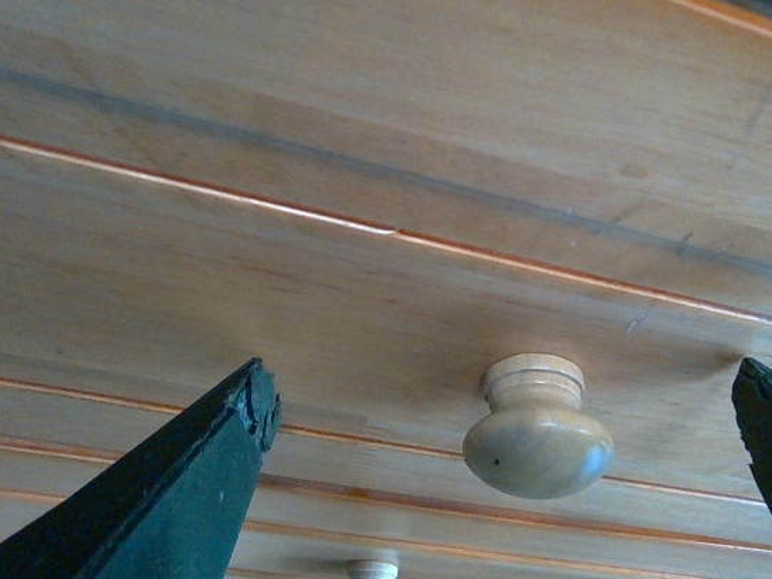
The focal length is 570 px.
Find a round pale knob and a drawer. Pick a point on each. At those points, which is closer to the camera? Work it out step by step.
Round pale knob: at (537, 430), depth ≈ 8.8 cm
Drawer: at (417, 111), depth ≈ 6.3 cm
Compare the depths: 6.3 < 8.8
Closer to the camera: drawer
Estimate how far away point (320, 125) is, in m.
0.065
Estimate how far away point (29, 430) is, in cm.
13.0
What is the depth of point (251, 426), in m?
0.092
